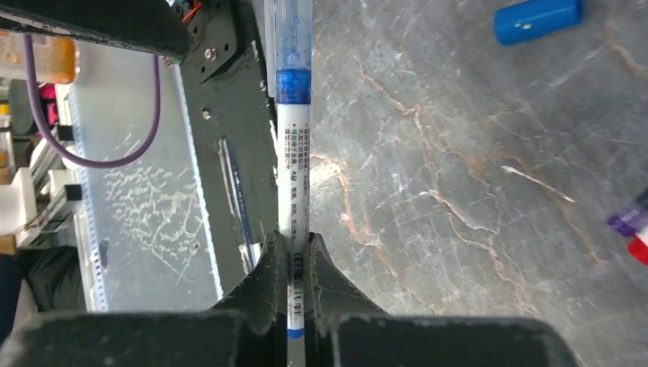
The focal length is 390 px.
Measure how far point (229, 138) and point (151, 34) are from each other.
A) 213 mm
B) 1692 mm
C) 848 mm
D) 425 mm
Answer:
A)
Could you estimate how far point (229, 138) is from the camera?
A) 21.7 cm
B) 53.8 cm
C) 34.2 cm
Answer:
C)
